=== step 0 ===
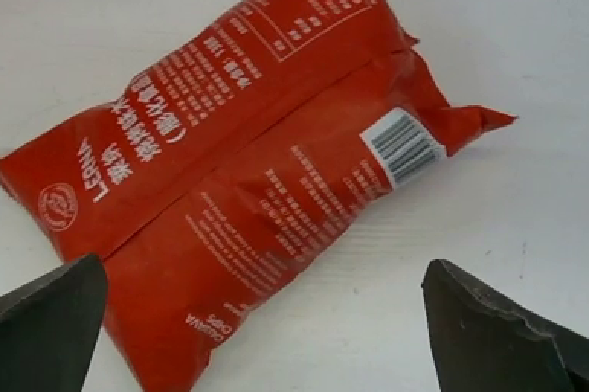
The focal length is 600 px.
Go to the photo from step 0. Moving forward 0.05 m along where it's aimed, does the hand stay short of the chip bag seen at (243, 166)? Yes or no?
yes
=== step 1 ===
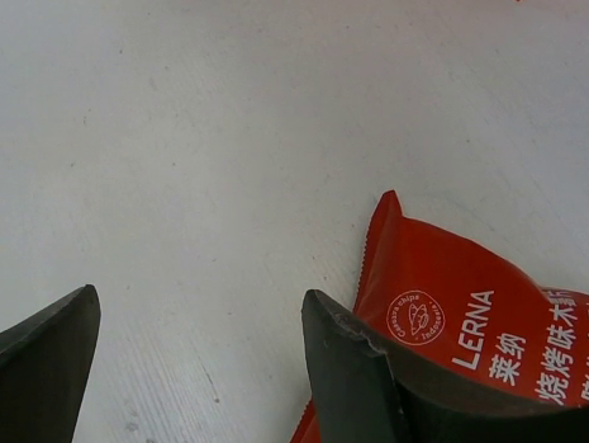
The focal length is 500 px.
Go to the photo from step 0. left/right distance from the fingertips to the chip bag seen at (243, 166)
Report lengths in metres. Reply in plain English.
0.017 m left to line up with the chip bag seen at (243, 166).
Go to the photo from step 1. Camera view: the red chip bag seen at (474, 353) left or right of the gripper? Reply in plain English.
Looks like right.
